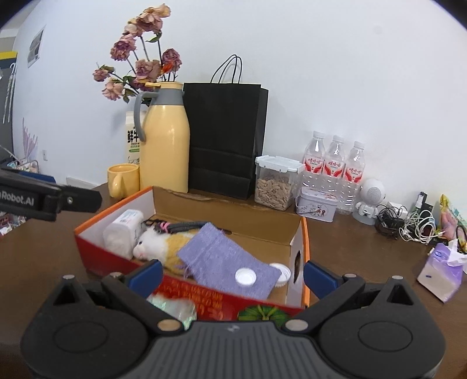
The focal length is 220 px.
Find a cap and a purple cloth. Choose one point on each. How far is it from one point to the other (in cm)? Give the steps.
Cap: at (245, 277), depth ≈ 29.5 cm
Purple cloth: at (213, 258), depth ≈ 30.2 cm
Difference across the image ≈ 5.2 cm
Depth difference = 30.2 − 29.5 = 0.7 cm
Total distance = √(difference across the image² + depth difference²) = √(5.2² + 0.7²) = 5.2 cm
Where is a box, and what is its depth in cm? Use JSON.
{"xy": [273, 236], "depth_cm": 42.2}
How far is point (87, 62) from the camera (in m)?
0.74
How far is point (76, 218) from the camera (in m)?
0.42
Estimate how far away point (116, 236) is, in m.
0.30
